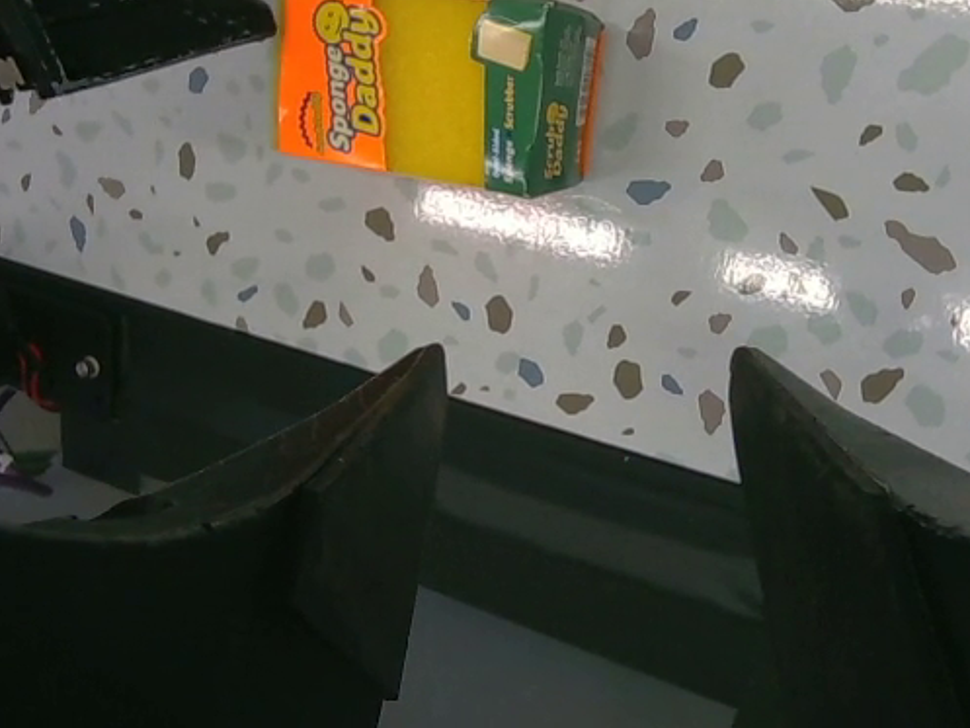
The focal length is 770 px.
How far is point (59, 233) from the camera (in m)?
0.47
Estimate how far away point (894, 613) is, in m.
0.07
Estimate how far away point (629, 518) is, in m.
0.37
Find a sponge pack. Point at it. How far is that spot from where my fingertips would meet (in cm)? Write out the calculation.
Where the fingertips would meet: at (585, 366), depth ≈ 14.9 cm
Sponge pack: at (449, 86), depth ≈ 28.7 cm
Ahead = object depth - fingertip depth = 28.7 - 14.9 = 13.8 cm
Right of the fingertips ≈ -5.2 cm
Down from the fingertips ≈ -8.8 cm
Total distance = √(ahead² + right² + down²) = √(13.8² + (-5.2)² + (-8.8)²) = 17.2 cm
